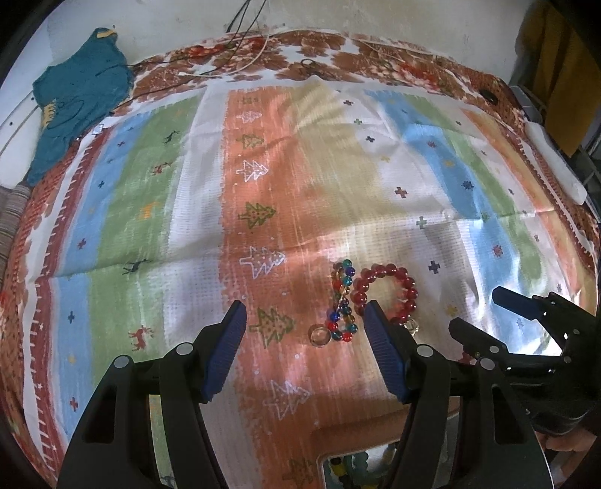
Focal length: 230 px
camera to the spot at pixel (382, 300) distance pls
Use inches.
~8.7 inches
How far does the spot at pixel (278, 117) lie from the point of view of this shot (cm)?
~34.5 centimetres
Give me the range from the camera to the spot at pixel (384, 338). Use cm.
~8.4 centimetres
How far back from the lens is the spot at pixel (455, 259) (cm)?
~23.9 centimetres
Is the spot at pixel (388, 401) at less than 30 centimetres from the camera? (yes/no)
yes
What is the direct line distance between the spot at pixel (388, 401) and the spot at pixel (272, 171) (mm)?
~295 millimetres
